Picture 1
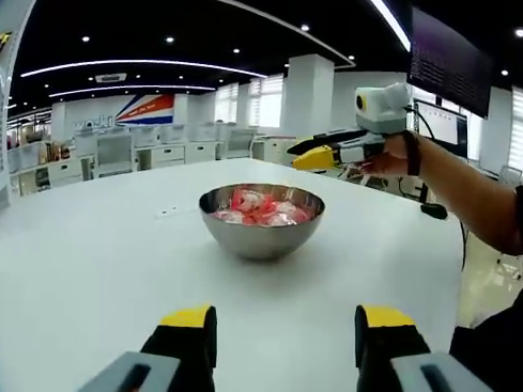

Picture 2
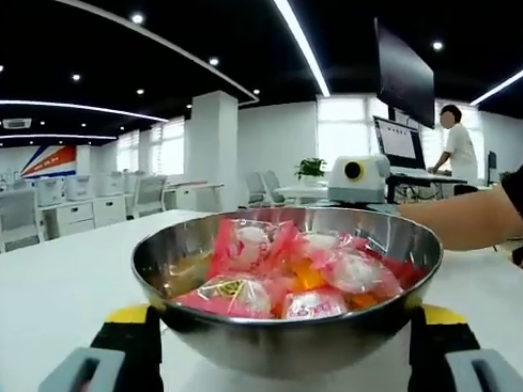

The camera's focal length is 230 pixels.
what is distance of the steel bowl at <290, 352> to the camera approx. 0.2 ft
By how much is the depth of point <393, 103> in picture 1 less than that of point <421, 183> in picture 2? 1.3 ft
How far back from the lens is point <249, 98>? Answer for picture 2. approx. 15.5 ft
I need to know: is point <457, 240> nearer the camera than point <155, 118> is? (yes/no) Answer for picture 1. yes
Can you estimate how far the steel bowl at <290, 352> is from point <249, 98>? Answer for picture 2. approx. 17.0 ft
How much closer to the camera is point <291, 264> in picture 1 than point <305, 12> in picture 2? 5.7 ft
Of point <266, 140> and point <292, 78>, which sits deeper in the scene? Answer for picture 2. point <266, 140>
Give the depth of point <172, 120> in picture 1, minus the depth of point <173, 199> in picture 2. 13.9 ft
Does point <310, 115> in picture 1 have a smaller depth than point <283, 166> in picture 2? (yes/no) yes
